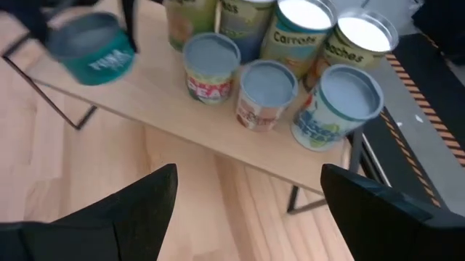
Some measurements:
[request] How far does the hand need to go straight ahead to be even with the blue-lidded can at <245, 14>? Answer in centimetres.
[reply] Around 19.6 centimetres forward.
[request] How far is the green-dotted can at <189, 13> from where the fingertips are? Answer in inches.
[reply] Distance is 9.4 inches.
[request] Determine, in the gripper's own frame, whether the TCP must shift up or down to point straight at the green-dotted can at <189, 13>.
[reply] It's up.
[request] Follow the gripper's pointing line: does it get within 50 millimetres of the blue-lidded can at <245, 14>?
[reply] No
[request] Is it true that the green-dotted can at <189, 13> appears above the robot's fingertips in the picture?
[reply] Yes.
